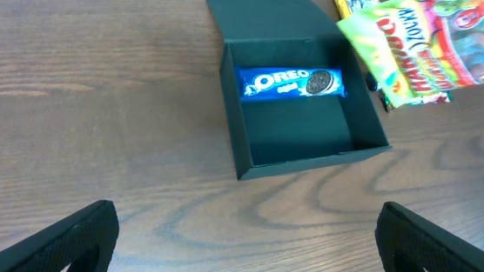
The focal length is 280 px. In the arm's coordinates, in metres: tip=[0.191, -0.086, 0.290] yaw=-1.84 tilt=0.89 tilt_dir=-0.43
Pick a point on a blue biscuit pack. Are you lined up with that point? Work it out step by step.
Blue biscuit pack: pixel (266, 83)
Where the gripper would land if lowered vertically: (198, 234)
Offset right in the picture ≈ 0.083 m
Offset up in the picture ≈ 0.211 m
Picture right, in the arm's axes = (cos(yaw), sin(yaw)) = (cos(-1.84), sin(-1.84)) = (-0.266, -0.964)
Picture up, in the arm's axes = (-sin(yaw), cos(yaw)) = (0.964, -0.266)
Move = offset right × picture right + offset up × picture up = 0.083 × (-0.266, -0.964) + 0.211 × (0.964, -0.266) = (0.181, -0.136) m
Target = tip + move = (0.191, -0.086) + (0.181, -0.136) = (0.372, -0.222) m
Distance to move = √(0.181² + (-0.136)²) = 0.226 m
Lined up (within 0.02 m)? 0.226 ≥ 0.02, so no
